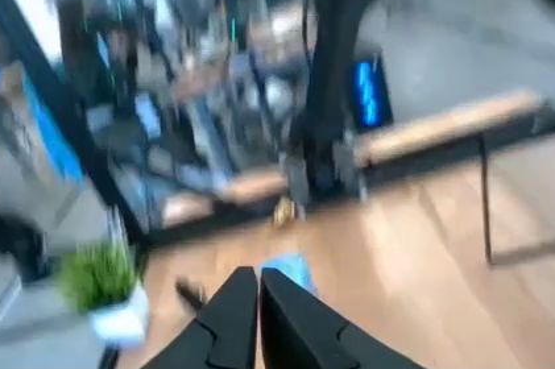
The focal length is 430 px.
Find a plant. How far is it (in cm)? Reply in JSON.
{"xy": [98, 280], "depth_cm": 57.3}
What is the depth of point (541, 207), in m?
0.35
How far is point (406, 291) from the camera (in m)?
0.52
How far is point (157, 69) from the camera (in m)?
2.14
